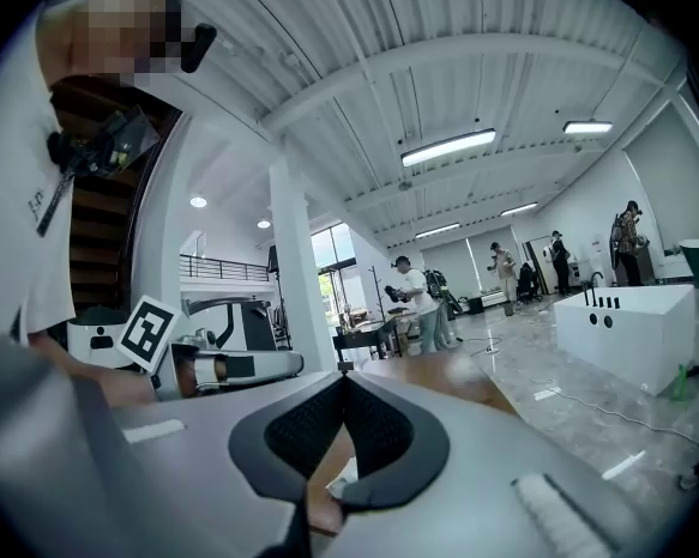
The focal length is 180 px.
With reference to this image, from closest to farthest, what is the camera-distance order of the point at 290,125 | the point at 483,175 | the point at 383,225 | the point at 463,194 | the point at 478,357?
1. the point at 290,125
2. the point at 478,357
3. the point at 483,175
4. the point at 463,194
5. the point at 383,225

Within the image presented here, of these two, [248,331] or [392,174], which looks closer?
[248,331]

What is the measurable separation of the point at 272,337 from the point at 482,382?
1410 millimetres

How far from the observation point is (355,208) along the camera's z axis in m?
2.856

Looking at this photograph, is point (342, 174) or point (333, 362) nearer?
point (333, 362)

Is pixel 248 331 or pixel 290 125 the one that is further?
pixel 290 125

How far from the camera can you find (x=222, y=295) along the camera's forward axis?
5520 millimetres

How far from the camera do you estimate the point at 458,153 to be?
6.737ft

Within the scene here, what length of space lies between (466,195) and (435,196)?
743 mm

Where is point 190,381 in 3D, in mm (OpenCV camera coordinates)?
(-145, 93, 118)

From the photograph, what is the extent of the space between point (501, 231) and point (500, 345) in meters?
3.027

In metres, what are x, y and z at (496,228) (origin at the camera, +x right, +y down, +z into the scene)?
(3.535, -1.234, 3.597)

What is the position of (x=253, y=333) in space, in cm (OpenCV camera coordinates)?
(-71.8, 40.8, 122.5)

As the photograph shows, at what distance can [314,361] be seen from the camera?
120.1cm

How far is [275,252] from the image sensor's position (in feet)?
6.827

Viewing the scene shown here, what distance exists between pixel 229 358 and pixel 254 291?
24.423 ft

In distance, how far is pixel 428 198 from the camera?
3199 millimetres

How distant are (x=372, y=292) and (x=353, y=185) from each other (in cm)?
341.0

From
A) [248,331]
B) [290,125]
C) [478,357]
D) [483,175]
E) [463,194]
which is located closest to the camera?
[248,331]

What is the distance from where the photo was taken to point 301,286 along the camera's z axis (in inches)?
50.44

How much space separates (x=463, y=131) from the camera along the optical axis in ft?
5.312

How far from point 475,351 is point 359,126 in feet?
10.762

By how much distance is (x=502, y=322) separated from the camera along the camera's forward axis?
2.950 metres
